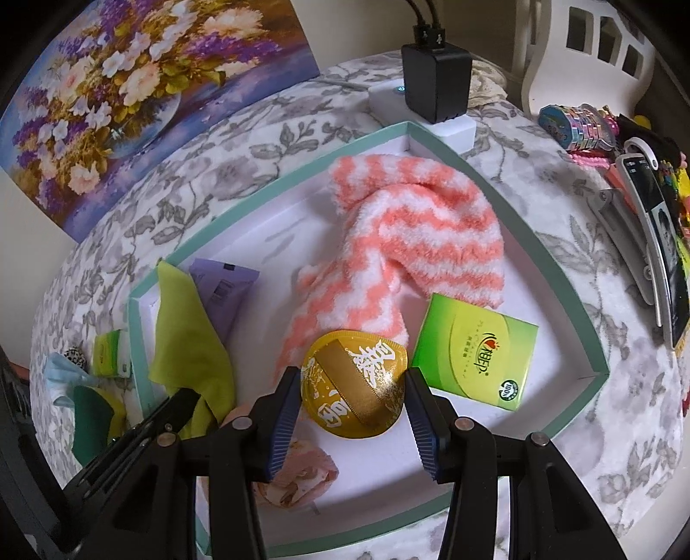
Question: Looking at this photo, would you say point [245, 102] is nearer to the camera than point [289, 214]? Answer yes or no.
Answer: No

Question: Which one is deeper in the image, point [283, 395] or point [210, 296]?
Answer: point [210, 296]

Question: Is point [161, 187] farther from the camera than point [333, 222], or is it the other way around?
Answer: point [161, 187]

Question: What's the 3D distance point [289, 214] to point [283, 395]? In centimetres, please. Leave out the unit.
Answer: 15.3

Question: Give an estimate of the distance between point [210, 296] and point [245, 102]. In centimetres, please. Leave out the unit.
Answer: 33.1

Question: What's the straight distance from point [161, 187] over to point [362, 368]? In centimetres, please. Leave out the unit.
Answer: 37.1

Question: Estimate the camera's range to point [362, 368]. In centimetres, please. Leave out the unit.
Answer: 11.1

